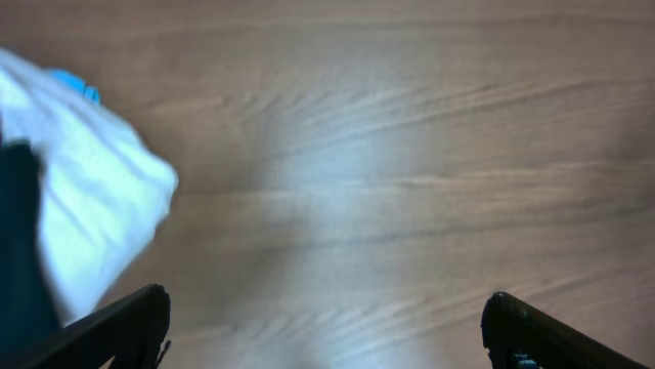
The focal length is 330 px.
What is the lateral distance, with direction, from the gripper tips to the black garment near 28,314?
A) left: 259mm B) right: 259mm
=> A
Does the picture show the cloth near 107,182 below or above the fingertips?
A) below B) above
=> B
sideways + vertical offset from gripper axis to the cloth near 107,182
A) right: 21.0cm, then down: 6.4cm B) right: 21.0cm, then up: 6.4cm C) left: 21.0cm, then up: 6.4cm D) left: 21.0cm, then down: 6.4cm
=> D
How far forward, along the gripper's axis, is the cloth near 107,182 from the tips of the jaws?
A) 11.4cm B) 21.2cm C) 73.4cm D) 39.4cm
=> B
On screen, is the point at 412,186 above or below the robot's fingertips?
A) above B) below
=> A
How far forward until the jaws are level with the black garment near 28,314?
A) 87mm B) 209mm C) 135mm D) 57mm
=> C
